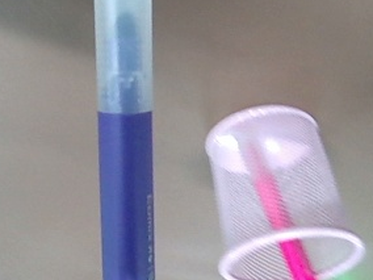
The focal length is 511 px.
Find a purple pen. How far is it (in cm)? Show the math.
Position in the image: (126, 251)
Edge pixels: (100, 206), (153, 205)
Size in pixels = √((153 − 100)² + (206 − 205)²) = 53 px
True size ≈ 1.5 cm
Distance from the camera = focal length × true size ÷ size in pixels = 511 × 1.5 ÷ 53 = 14.5 cm
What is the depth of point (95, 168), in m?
0.388
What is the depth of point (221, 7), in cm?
27.4
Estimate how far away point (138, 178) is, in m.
0.143
